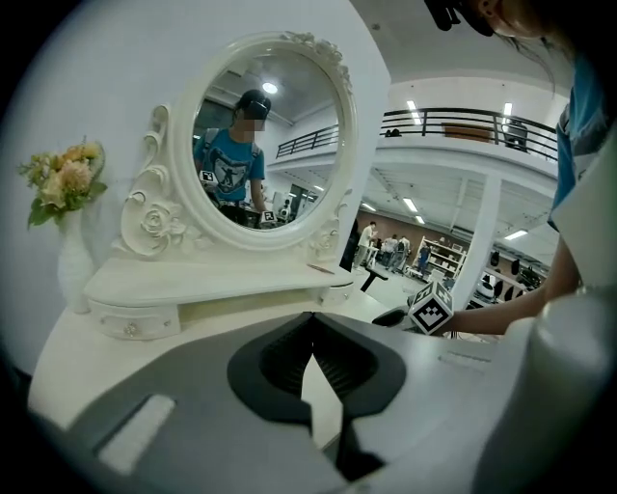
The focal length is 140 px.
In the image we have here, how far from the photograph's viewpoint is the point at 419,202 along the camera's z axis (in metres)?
3.669

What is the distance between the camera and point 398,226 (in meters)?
4.508

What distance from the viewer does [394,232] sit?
4.508 meters

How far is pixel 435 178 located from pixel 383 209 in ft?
7.044

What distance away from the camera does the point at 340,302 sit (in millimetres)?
490

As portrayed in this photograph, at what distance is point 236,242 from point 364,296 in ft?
1.827

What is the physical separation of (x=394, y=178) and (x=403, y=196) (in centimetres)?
88.6

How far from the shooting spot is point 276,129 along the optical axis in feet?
1.097

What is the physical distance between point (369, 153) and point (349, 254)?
3.319 ft

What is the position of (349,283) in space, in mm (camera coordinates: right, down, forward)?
(143, 140, 516)

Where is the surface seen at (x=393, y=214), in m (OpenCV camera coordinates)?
(2.831, -1.045, 4.502)

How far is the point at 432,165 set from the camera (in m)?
1.744

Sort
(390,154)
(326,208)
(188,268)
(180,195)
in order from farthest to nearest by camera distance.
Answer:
1. (390,154)
2. (326,208)
3. (188,268)
4. (180,195)

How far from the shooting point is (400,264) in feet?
14.700

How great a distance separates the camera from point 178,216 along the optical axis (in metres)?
0.243

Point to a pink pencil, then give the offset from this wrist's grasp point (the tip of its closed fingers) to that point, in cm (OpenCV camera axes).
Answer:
(320, 268), offset (2.9, 3.3, 42.0)

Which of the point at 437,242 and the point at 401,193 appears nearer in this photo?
the point at 401,193

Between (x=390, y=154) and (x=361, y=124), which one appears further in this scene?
(x=390, y=154)
